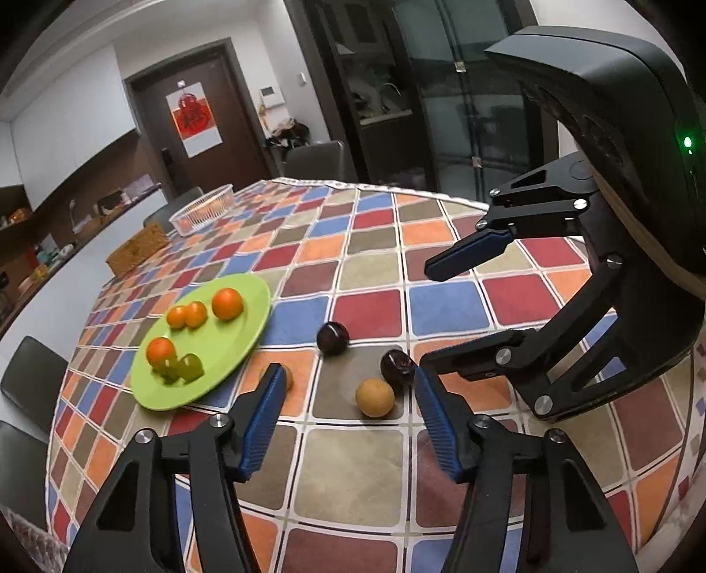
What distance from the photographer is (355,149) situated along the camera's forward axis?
1.840 m

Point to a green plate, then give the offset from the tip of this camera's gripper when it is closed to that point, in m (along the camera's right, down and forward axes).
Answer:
[247, 344], offset (-0.095, 0.007, 0.109)

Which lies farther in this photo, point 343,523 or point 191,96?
point 191,96

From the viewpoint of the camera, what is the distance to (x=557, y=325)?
0.077 m

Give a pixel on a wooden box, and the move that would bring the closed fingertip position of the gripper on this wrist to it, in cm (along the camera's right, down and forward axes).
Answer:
[137,253], offset (-75.2, -19.8, 60.8)

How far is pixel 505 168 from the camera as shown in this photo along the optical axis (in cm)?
101.0

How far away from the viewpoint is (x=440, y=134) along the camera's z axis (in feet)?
3.845

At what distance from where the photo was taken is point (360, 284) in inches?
11.71

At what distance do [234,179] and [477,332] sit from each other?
98.46 inches

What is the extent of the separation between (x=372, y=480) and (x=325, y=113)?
206.1 cm

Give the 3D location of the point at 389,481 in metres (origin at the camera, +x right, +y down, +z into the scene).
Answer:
(0.024, 0.111, 0.138)

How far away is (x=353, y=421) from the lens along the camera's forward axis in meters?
0.177

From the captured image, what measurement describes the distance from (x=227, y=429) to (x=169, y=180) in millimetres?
2428

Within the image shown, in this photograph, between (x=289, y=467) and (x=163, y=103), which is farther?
(x=163, y=103)

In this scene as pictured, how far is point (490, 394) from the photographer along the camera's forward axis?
16.2 cm

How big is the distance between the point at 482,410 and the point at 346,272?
22.1 cm

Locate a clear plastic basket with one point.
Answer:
(203, 214)

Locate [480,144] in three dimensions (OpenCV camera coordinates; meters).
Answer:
(0.627, -0.744, 1.041)

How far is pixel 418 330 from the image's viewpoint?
22.6cm

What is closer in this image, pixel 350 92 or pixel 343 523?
pixel 343 523
